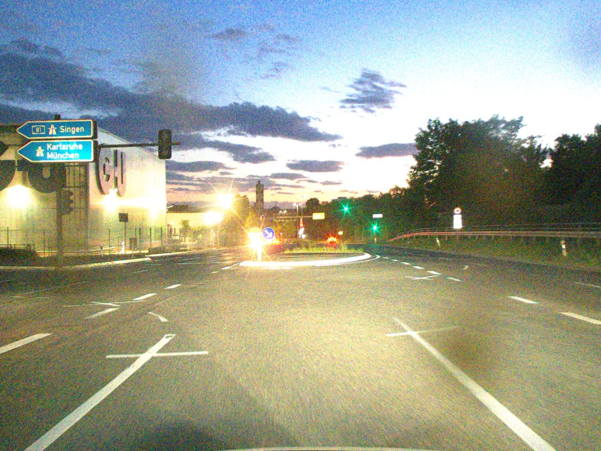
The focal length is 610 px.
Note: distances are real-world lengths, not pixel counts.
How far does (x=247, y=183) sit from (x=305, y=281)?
415 inches

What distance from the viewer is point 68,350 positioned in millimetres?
8026

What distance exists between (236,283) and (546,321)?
1004 cm

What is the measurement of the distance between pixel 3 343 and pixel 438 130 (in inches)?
2797

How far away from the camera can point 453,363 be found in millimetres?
7278

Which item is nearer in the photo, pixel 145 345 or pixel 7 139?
pixel 145 345

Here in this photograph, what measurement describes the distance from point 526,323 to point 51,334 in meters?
7.82

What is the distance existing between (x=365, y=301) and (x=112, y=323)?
569cm

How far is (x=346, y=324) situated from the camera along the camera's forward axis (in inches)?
402

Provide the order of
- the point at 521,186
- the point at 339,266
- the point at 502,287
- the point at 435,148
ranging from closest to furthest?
the point at 502,287 < the point at 339,266 < the point at 521,186 < the point at 435,148

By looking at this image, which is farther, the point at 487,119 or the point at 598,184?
the point at 487,119

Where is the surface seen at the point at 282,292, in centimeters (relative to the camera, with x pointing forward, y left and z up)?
(1582, 46, -166)

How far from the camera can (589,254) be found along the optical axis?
29.1 m

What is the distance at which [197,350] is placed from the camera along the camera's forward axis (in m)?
7.94

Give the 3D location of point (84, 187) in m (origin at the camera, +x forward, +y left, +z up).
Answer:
(57.42, 20.37, 3.41)

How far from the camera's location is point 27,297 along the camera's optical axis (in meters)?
15.7

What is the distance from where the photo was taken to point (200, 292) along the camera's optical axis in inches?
621

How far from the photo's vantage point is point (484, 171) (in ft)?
175

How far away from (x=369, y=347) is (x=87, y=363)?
356cm

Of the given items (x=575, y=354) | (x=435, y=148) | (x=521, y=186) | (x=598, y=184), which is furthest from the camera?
(x=435, y=148)

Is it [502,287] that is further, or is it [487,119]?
[487,119]

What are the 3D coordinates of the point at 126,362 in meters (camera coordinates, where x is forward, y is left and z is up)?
(7.22, 2.06, -1.55)

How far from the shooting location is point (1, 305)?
13887 millimetres
